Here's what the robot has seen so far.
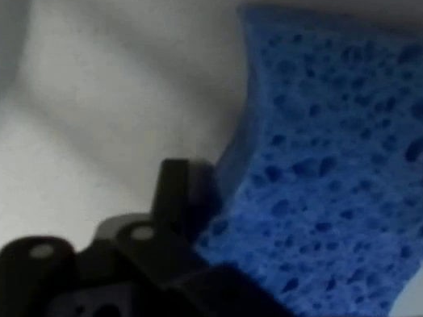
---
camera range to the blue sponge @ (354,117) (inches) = 5
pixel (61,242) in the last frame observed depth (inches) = 5
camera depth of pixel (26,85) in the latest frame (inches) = 6
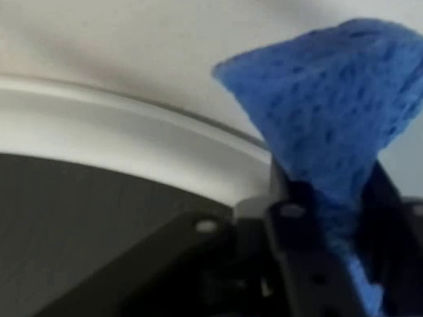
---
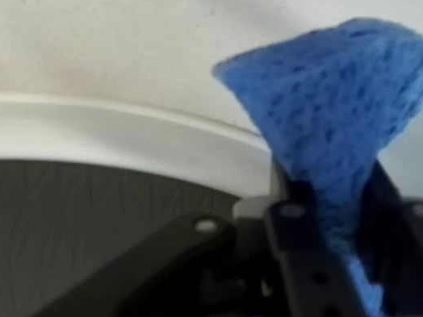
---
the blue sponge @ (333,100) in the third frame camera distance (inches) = 5
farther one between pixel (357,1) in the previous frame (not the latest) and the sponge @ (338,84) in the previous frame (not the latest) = pixel (357,1) in the previous frame (not the latest)
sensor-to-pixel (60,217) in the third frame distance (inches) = 8
